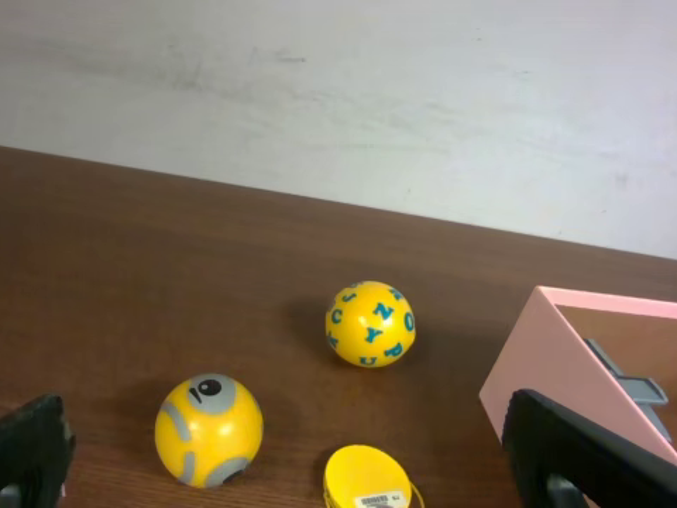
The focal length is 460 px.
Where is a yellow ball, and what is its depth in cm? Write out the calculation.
Position in the image: (210, 415)
Endpoints: (161, 458), (254, 402)
Size in pixels = sqrt((254 - 161)**2 + (458 - 402)**2) = 109 px
Real size ~ 5.5 cm
Distance from the camera = focal length * real size / size in pixels = 460 * 5.5 / 109 = 23.2 cm
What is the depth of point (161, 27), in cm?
53.4
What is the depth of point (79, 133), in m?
0.598
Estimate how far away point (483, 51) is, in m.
0.527
